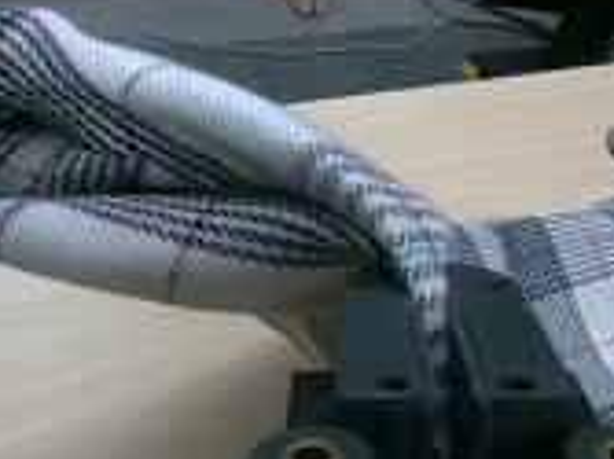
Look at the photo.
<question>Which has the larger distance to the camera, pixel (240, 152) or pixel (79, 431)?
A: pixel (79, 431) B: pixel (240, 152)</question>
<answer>A</answer>
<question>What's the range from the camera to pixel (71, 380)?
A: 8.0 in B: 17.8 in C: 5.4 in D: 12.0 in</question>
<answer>D</answer>
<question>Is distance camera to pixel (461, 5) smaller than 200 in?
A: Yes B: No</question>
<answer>A</answer>
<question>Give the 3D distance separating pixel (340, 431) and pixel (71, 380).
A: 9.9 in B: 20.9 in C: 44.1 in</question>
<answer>A</answer>
